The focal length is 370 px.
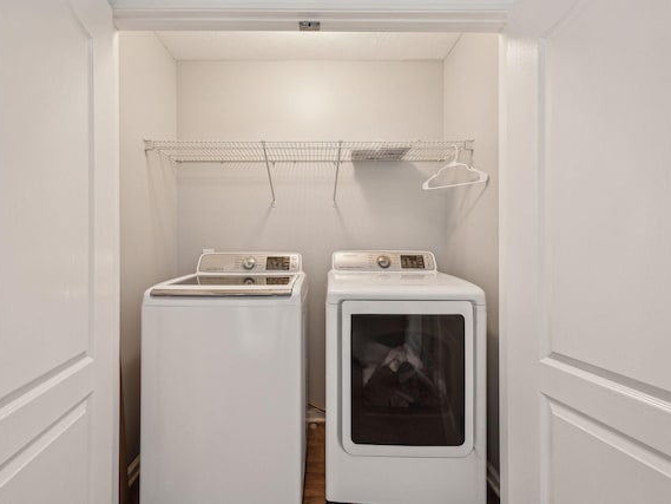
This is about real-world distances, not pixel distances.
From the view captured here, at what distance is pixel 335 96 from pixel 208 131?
89 centimetres

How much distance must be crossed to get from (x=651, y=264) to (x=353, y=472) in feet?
4.47

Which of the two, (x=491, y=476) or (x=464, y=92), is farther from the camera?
(x=464, y=92)

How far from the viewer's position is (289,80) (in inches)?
97.4

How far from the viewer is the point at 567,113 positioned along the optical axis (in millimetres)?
901

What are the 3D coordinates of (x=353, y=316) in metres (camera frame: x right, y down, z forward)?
(0.07, 0.28, 1.56)

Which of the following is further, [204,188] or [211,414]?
[204,188]

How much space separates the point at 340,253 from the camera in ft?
7.47

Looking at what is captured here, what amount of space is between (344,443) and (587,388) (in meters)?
1.02

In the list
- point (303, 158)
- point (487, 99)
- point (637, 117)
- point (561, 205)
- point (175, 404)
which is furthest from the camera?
point (303, 158)

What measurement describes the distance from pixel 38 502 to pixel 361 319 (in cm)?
111

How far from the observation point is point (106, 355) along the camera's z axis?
3.75ft

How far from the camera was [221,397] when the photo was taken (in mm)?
1515

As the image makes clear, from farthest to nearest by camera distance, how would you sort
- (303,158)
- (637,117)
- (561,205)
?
(303,158), (561,205), (637,117)

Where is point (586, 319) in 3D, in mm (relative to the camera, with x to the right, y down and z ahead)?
(577, 155, 850)

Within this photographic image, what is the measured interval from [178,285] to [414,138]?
5.75 feet

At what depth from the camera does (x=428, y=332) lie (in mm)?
1566

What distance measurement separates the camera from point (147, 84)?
203 centimetres

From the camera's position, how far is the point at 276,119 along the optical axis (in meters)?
2.47

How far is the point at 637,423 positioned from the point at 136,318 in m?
1.97

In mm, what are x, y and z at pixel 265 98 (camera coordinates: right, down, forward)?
(-469, -1031, 2474)

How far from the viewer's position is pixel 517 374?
3.78 ft

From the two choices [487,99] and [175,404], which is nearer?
[175,404]
